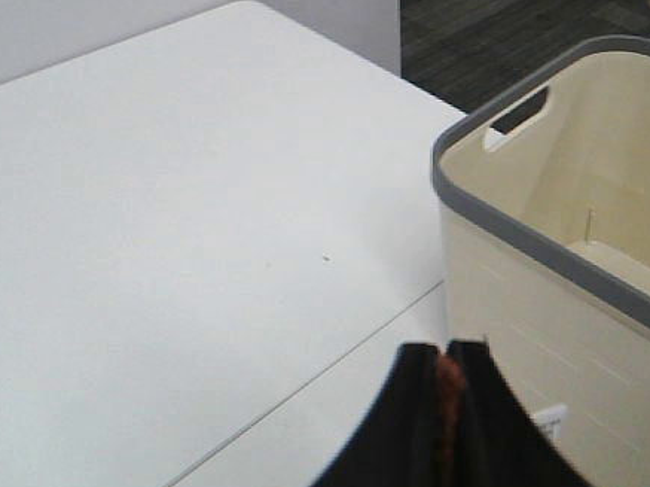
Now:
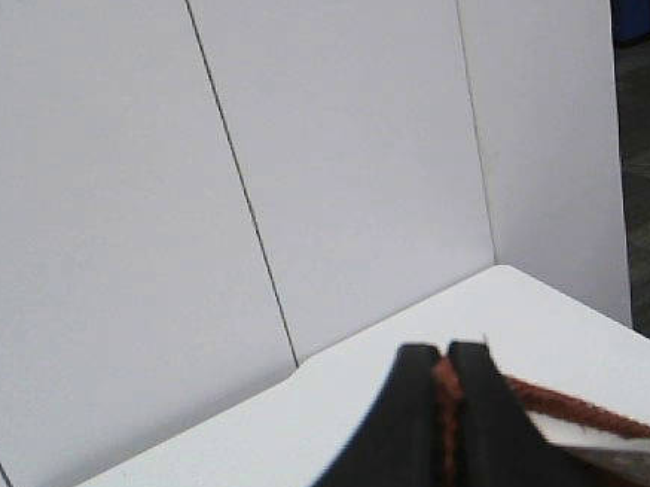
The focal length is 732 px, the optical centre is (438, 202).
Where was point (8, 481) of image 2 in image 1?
out of view
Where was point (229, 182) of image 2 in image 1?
out of view
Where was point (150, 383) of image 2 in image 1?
out of view
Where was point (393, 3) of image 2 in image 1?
out of view
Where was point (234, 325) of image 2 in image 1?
out of view
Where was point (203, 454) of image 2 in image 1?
out of view
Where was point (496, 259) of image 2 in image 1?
out of view
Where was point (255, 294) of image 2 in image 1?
out of view
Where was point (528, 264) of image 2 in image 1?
[283, 7]
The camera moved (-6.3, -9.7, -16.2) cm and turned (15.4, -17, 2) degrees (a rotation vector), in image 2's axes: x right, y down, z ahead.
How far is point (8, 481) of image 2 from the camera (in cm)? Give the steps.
Same point in image 1: out of view, so can't triangulate
Depth ≈ 95.9 cm
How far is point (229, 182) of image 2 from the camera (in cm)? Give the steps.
Same point in image 1: out of view, so can't triangulate
Depth ≈ 101.2 cm
